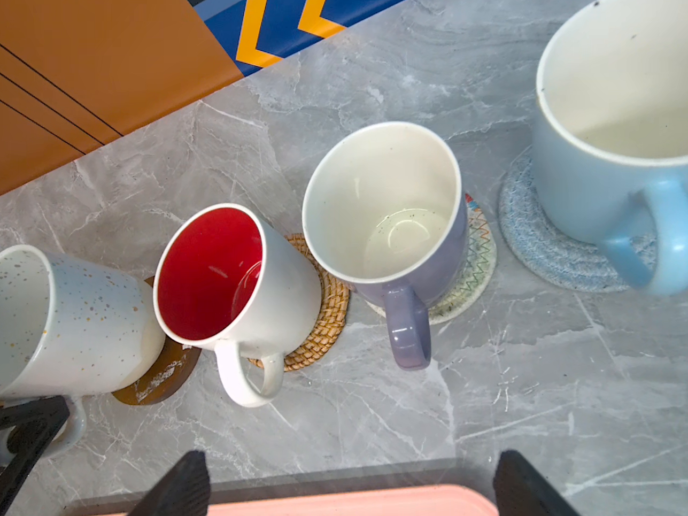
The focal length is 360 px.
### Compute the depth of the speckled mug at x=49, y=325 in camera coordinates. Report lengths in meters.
0.211

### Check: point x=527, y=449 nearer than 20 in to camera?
yep

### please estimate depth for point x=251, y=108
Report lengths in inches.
15.7

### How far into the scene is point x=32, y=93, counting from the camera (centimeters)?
45.1

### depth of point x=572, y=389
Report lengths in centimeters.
20.3

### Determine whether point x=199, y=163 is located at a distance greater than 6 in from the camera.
yep

